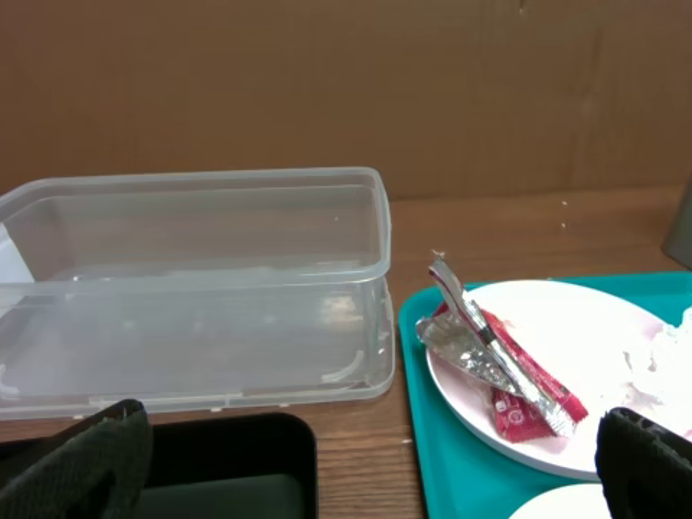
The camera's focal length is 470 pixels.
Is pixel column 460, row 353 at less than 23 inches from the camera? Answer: Yes.
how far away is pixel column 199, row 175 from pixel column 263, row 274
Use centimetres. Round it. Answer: The real-world distance between pixel column 263, row 274 and pixel column 199, row 175 is approximately 20 centimetres.
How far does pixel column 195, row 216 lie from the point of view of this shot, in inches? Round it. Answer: Relative to the camera, pixel column 195, row 216 sits at a depth of 17 inches.
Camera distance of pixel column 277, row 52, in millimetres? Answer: From where the picture was taken, pixel column 277, row 52 is about 526 millimetres away.
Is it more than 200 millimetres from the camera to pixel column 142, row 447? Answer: No.
